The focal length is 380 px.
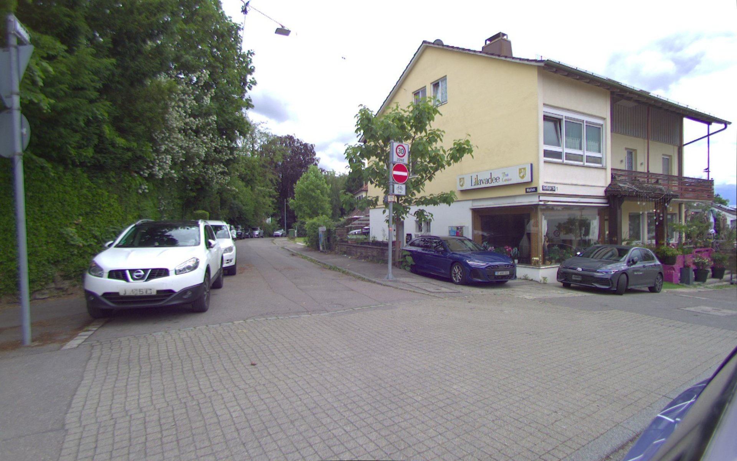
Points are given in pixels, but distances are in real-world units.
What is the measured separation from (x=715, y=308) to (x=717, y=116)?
15825mm

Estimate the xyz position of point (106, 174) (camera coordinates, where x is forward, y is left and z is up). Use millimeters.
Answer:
(8980, 6064, 1154)

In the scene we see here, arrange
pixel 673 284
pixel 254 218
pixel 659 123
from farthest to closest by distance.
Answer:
pixel 254 218 > pixel 659 123 > pixel 673 284

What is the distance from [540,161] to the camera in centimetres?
1282

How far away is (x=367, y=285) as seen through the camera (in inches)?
403

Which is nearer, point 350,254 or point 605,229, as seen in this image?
point 605,229

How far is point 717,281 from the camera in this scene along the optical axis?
17569mm

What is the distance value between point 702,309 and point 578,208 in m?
5.98

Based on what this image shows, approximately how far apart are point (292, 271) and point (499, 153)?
8.65 m

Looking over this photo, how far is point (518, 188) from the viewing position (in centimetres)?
1358

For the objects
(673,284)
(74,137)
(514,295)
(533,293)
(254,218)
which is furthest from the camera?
(254,218)

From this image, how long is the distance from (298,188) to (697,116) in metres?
35.6

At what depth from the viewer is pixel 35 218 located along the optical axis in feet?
24.1

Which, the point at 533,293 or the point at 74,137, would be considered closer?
the point at 74,137

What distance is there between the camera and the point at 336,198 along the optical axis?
6193 centimetres

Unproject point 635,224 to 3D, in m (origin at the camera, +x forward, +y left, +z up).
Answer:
(19.03, -13.60, 0.10)

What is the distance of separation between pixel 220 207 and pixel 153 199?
30947 millimetres

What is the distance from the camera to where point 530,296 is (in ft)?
30.8

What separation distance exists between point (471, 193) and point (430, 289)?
23.7ft

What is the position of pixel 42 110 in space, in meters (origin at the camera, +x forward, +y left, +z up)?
(6.22, 5.24, 1.82)

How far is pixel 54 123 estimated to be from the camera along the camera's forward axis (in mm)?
6820

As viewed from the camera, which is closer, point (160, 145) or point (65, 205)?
point (65, 205)

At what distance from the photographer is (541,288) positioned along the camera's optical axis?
11456 millimetres
